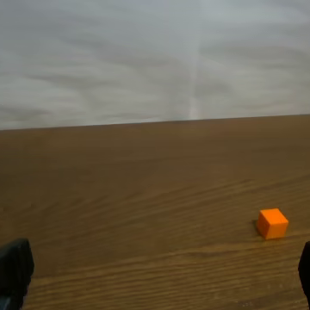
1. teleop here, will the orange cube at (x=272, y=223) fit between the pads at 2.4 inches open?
Yes.
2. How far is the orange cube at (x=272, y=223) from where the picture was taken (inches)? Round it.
That's 13 inches.
